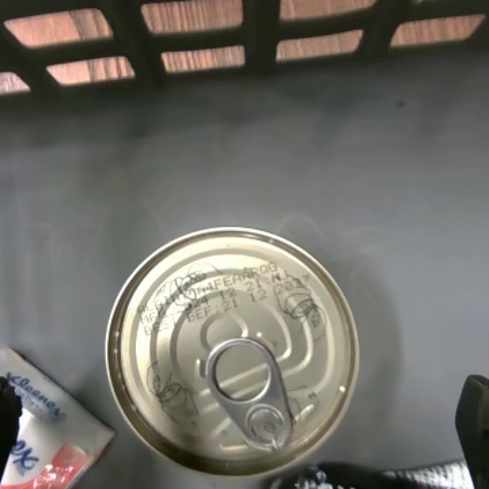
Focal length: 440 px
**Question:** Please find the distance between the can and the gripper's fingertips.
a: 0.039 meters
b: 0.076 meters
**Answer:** a

